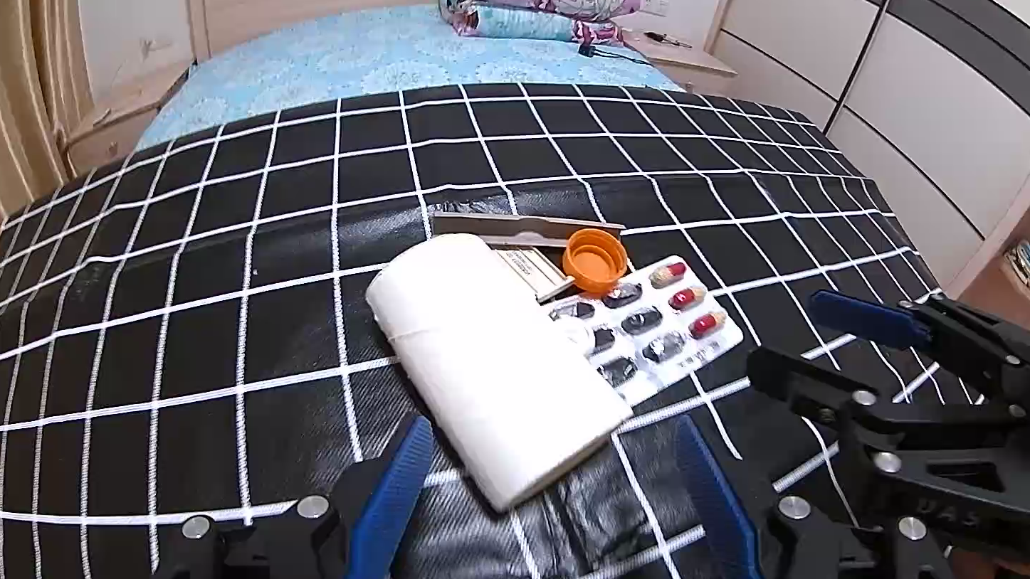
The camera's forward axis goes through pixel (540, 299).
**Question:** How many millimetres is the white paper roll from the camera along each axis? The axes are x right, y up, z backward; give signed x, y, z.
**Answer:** [-13, -27, -139]

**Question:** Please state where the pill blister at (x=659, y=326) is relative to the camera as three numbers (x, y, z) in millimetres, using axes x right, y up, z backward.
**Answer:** [50, -8, -204]

